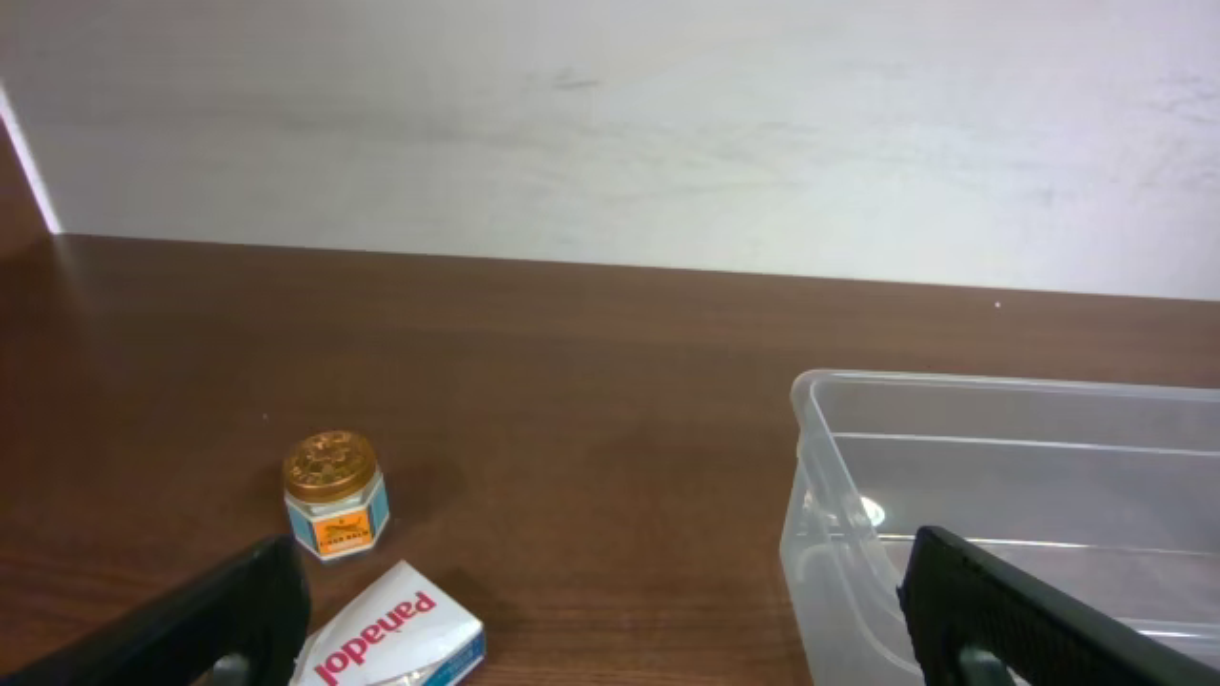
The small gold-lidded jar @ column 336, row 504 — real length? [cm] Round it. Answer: Best guess, 6 cm.
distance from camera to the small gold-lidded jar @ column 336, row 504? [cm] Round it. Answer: The camera is 27 cm from the small gold-lidded jar @ column 336, row 504.
